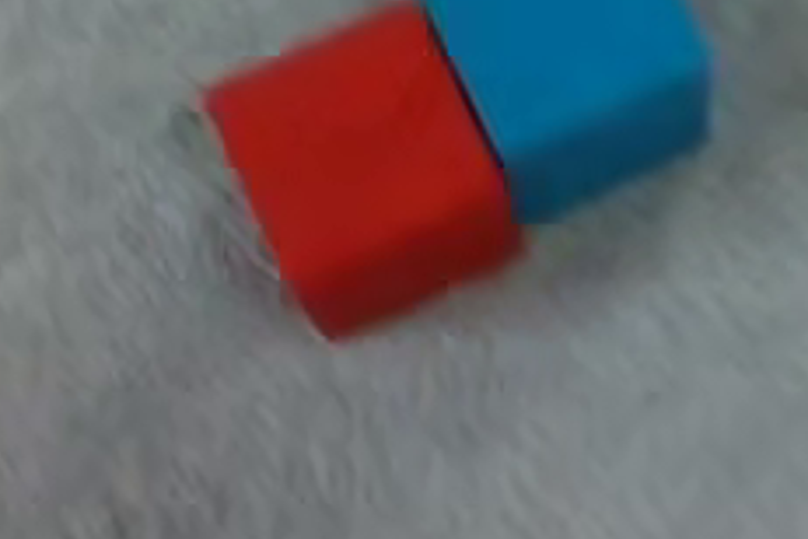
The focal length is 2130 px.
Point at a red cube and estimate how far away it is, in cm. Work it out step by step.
Location: (355, 145)
Edge pixels: (255, 220), (472, 123)
Apparent size = sqrt((472 - 255)^2 + (220 - 123)^2) = 238 px
Physical size: about 3.9 cm
Depth = focal length * physical size / apparent size = 2130 * 3.9 / 238 = 34.9 cm
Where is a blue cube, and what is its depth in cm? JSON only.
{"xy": [571, 40], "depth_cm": 35.4}
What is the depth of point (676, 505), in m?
0.373
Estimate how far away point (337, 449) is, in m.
0.377
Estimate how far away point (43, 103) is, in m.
0.395
